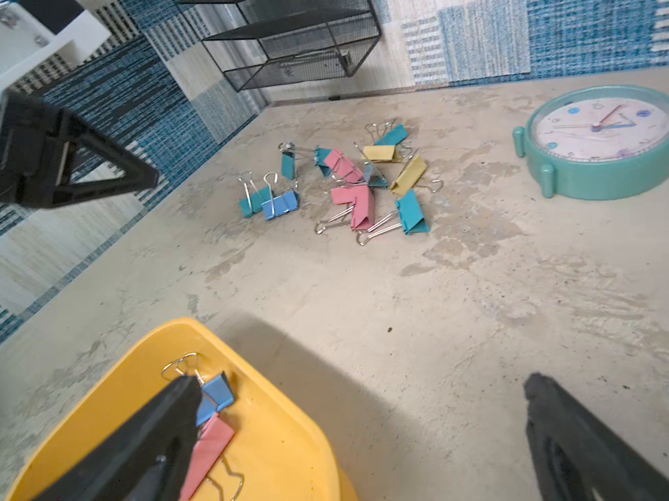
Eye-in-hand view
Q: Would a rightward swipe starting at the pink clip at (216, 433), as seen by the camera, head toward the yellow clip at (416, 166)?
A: yes
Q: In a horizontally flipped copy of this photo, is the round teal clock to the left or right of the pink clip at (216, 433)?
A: left
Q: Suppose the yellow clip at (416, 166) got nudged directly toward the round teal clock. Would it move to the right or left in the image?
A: right
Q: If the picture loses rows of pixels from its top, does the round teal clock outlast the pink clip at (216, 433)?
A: no
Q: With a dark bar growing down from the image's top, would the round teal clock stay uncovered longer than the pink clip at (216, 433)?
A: no
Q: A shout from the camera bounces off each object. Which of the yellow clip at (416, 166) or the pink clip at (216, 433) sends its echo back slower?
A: the yellow clip
